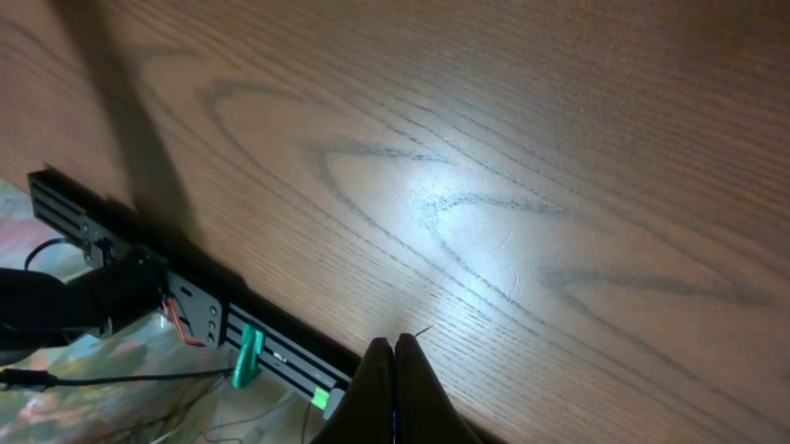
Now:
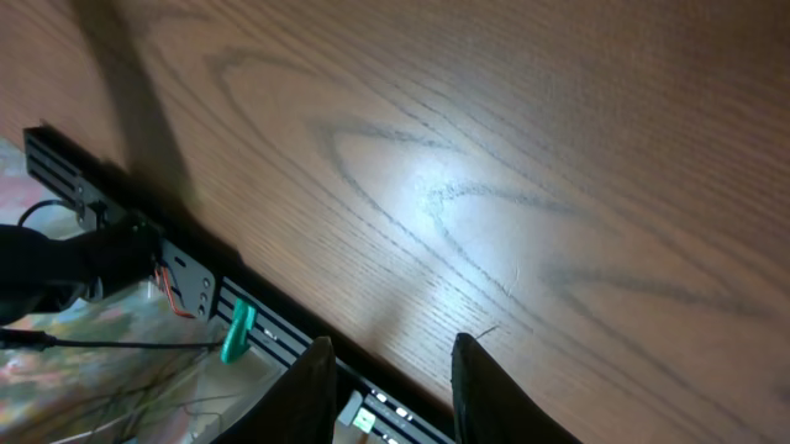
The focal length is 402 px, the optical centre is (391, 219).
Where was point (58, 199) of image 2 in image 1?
[65, 237]
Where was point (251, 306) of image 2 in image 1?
[258, 330]
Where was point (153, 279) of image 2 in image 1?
[161, 310]
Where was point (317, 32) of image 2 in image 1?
[301, 59]
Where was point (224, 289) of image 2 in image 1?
[230, 315]
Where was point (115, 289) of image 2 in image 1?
[124, 324]
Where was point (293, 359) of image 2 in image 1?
[304, 380]
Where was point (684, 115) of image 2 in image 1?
[664, 110]
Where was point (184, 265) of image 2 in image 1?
[190, 295]
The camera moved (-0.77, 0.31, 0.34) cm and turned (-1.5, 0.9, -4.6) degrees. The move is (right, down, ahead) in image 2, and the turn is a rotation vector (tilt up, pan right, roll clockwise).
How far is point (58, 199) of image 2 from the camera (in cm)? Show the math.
In image 1: (65, 237)
Lens distortion: small
Without the rotation = (65, 237) rotated by (1.5, -0.9, 4.6) degrees = (54, 200)
Shift in x = 54 - 58 = -4 px, too small to triangulate
Estimated depth: about 46.1 cm
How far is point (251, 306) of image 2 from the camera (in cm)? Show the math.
In image 1: (258, 330)
Lens distortion: small
Without the rotation = (258, 330) rotated by (1.5, -0.9, 4.6) degrees = (244, 308)
Shift in x = 244 - 251 = -7 px, too small to triangulate
Estimated depth: about 36.7 cm
